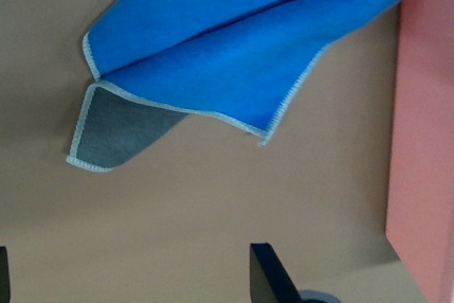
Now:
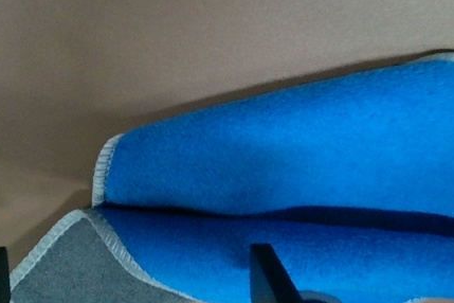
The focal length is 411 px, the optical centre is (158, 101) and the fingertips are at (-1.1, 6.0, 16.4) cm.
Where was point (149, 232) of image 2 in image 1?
[133, 77]
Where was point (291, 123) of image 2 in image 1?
out of view
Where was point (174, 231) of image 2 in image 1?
[145, 71]
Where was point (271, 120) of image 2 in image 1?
out of view
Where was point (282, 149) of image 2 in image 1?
out of view
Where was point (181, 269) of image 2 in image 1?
[162, 89]
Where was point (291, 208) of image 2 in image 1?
[201, 30]
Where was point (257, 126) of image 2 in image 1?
out of view
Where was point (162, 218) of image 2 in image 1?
[133, 67]
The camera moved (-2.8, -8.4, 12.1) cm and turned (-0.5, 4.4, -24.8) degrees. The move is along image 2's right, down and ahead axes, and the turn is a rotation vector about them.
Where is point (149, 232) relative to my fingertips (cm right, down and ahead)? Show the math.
Same point in image 1: (133, 77)
Lens distortion: small
Without the rotation = (133, 77) rotated by (0.5, -4.4, 24.8) degrees = (115, 58)
Parallax in y = 58 - 232 = -174 px
Pixels from centre = 58 - 101 = -43 px
Depth = (focal length * move down - pixels from centre * move ahead) / parallax = (411 * (-8.4) - (-43) * 12.1) / (-174) = (-3452.4 - (-520.3)) / (-174) = -2932.1 / (-174) = 16.9 cm
Right of the camera = (x - centre x) * depth / focal length = (149 - 158) * 16.9 / 411 = -0.4 cm
Down from the camera = (y - centre y) * depth / focal length = (232 - 101) * 16.9 / 411 = 5.4 cm
Offset = (right, down, depth) - fingertips = (-0.4, 5.4, 16.9) - (-1.1, 6.0, 16.4) = (0.7, -0.6, 0.5) cm
Between the fingers? yes
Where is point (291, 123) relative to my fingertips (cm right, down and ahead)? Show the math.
Same point in image 1: out of view, so can't triangulate
Depth: about 14.9 cm
Right of the camera = (x - centre x) * depth / focal length = (291 - 158) * 14.9 / 411 = 4.8 cm
Down from the camera = (y - centre y) * depth / focal length = (123 - 101) * 14.9 / 411 = 0.8 cm
Offset = (right, down, depth) - fingertips = (4.8, 0.8, 14.9) - (-1.1, 6.0, 16.4) = (5.9, -5.2, -1.5) cm
Between the fingers? no
